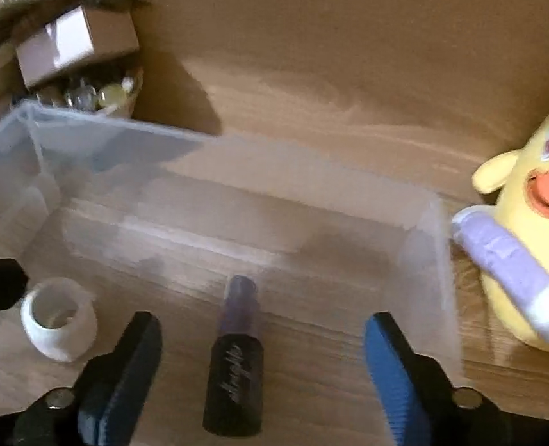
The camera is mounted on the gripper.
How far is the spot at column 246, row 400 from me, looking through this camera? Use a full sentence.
In camera coordinates, the spot at column 246, row 400 has a depth of 163 millimetres.

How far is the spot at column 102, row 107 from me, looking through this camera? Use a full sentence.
In camera coordinates, the spot at column 102, row 107 has a depth of 260 millimetres.

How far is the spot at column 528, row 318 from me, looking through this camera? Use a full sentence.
In camera coordinates, the spot at column 528, row 318 has a depth of 169 millimetres.

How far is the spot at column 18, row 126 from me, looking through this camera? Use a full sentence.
In camera coordinates, the spot at column 18, row 126 has a depth of 203 millimetres.

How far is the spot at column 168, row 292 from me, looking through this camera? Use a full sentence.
In camera coordinates, the spot at column 168, row 292 has a depth of 225 millimetres.

